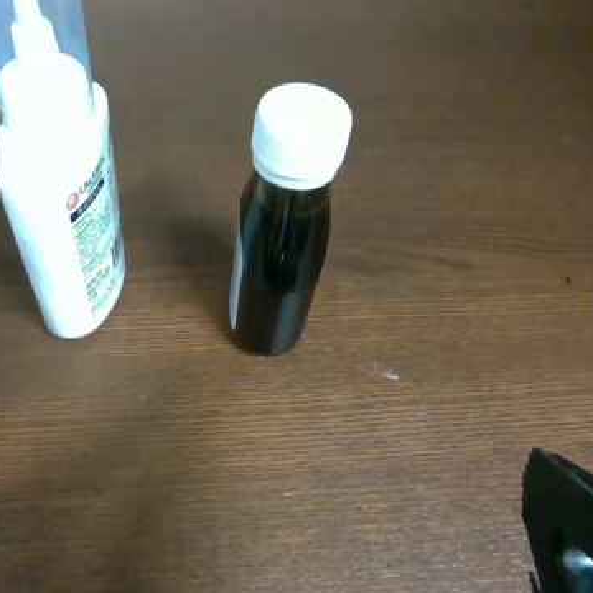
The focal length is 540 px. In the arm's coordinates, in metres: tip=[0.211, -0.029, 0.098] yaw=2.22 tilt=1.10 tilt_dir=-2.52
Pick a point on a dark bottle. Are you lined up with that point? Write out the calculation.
Dark bottle: at (303, 121)
Spot straight below the gripper: below the picture
Error right in the picture ≈ 0.023 m
Error up in the picture ≈ 0.111 m
Picture right, in the arm's axes = (cos(yaw), sin(yaw)) = (cos(2.22), sin(2.22)) = (-0.605, 0.797)
Picture up, in the arm's axes = (-sin(yaw), cos(yaw)) = (-0.797, -0.605)
Move = error right * picture right + error up * picture up = 0.023 * (-0.605, 0.797) + 0.111 * (-0.797, -0.605) = (-0.102, -0.049) m
Target = tip + move = (0.211, -0.029) + (-0.102, -0.049) = (0.109, -0.078) m
Length of the move = sqrt((-0.102)^2 + (-0.049)^2) = 0.113 m
Lined up (within 0.02 m)? 0.113 >= 0.02, so no
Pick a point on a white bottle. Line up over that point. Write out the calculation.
White bottle: at (51, 155)
Spot straight below the gripper: below the picture
Error right in the picture ≈ -0.054 m
Error up in the picture ≈ 0.105 m
Picture right, in the arm's axes = (cos(yaw), sin(yaw)) = (cos(2.22), sin(2.22)) = (-0.605, 0.797)
Picture up, in the arm's axes = (-sin(yaw), cos(yaw)) = (-0.797, -0.605)
Move = error right * picture right + error up * picture up = -0.054 * (-0.605, 0.797) + 0.105 * (-0.797, -0.605) = (-0.051, -0.107) m
Target = tip + move = (0.211, -0.029) + (-0.051, -0.107) = (0.160, -0.136) m
Length of the move = sqrt((-0.051)^2 + (-0.107)^2) = 0.119 m
Already lined up (within 0.02 m)? 0.119 >= 0.02, so no
